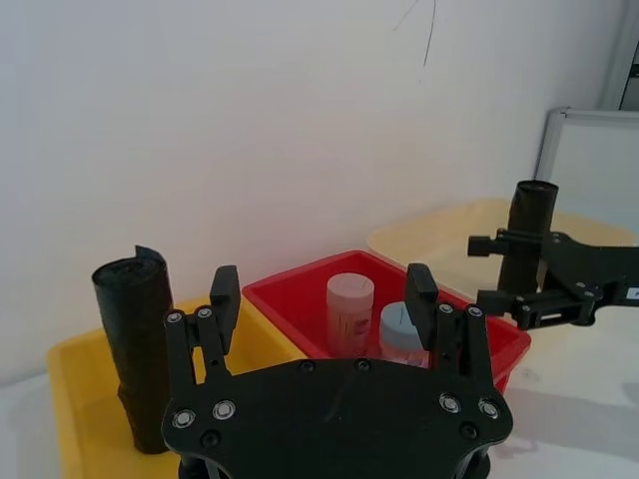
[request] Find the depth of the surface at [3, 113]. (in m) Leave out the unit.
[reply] 0.335
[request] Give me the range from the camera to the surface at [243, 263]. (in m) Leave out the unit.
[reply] 0.523
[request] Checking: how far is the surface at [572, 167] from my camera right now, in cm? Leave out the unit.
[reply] 84.7
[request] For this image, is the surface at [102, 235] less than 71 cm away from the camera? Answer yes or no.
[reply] Yes.
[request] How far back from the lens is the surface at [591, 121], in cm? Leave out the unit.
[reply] 79.9
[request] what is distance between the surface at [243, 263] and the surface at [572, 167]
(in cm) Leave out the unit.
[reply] 75.1
